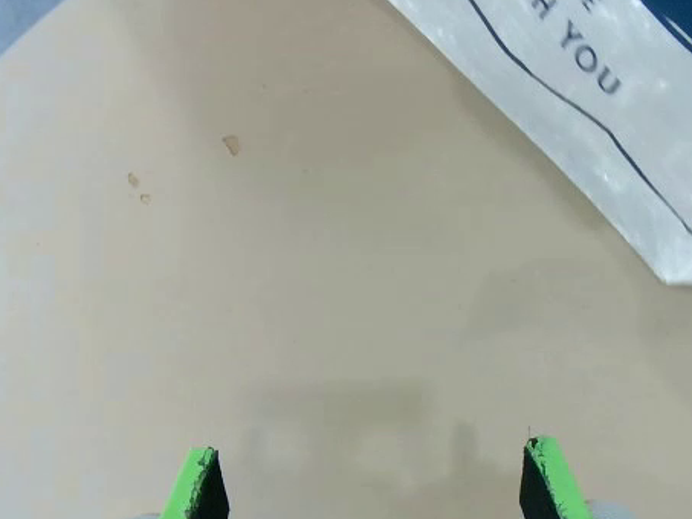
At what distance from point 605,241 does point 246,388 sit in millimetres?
184

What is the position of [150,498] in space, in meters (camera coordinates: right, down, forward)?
(-0.102, 0.119, 0.251)

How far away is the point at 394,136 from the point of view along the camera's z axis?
0.267 metres

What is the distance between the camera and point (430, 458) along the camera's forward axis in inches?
9.19

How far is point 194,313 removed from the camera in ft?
0.871

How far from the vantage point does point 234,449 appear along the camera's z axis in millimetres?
249

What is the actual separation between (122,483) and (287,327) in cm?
12.2

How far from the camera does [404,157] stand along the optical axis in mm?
263

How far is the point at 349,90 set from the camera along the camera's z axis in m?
0.276

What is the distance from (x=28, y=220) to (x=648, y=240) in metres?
0.336

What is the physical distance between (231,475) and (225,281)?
94mm

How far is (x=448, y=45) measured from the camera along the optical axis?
260 mm

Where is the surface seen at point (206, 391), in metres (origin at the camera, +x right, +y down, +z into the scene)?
(-0.068, 0.063, 0.257)

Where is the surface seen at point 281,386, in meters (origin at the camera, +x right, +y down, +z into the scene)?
(-0.030, 0.059, 0.251)

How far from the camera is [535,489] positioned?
4.61 inches

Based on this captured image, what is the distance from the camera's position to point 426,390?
240 millimetres

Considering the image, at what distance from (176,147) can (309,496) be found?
0.192m

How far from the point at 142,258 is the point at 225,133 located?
0.256 feet
